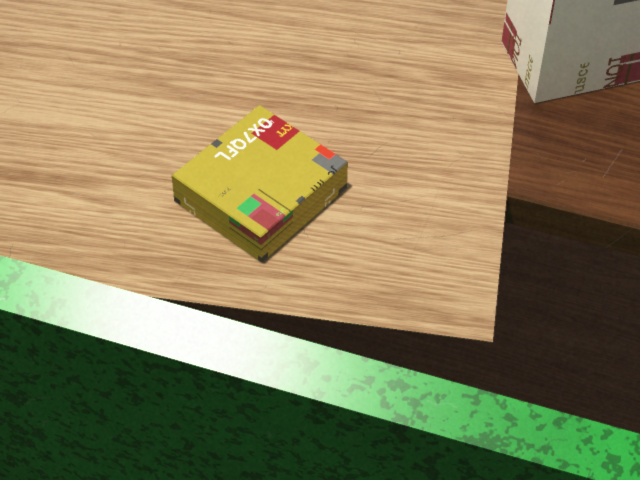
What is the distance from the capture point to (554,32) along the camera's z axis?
89.5 cm

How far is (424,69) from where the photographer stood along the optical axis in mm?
963

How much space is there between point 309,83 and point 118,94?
129mm

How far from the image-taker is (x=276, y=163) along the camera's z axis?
873 mm

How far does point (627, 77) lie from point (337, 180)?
0.22 m

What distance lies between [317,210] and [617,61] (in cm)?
23.0

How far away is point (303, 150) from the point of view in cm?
88.0

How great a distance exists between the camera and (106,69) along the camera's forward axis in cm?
96.0

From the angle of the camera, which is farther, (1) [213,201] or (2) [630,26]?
(2) [630,26]

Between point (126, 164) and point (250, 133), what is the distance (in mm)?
85

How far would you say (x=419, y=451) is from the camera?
44.0 cm

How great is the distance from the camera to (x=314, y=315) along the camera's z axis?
0.83 m

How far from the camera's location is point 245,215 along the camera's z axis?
84.6 centimetres

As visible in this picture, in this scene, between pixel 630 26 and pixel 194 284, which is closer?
pixel 194 284

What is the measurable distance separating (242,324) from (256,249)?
39.7 centimetres

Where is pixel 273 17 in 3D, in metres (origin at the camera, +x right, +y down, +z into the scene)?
(-0.033, -0.157, 0.994)

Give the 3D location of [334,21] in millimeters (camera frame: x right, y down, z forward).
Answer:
(10, -154, 992)

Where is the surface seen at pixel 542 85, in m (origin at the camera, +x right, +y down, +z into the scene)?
(0.147, -0.102, 0.931)

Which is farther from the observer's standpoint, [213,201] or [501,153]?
[501,153]

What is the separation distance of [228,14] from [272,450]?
0.58 metres

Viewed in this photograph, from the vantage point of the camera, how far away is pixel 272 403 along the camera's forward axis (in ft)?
1.47
